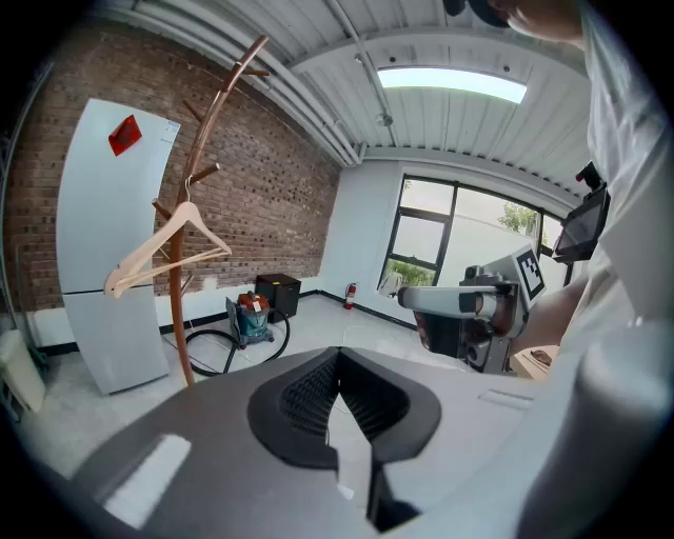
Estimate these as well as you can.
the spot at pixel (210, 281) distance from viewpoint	1.3 metres
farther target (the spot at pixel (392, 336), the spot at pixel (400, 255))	the spot at pixel (400, 255)
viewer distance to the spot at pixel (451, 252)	2.3 metres
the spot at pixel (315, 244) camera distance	2.8 metres
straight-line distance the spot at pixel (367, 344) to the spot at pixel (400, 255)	1.7 metres
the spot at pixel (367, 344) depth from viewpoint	1.8 metres
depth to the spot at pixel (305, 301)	2.6 metres
